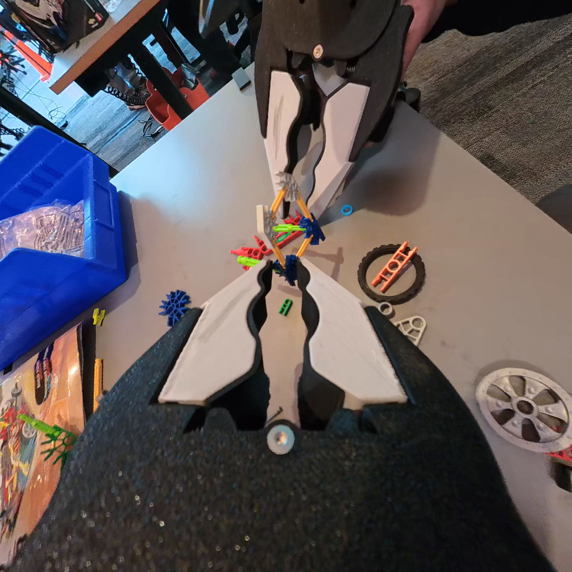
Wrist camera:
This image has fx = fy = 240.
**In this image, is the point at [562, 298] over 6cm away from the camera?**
Yes

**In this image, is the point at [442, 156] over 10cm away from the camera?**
Yes

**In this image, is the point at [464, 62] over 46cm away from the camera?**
Yes

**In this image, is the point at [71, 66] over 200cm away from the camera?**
No

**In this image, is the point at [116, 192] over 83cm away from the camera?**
No

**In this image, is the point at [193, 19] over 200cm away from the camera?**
No

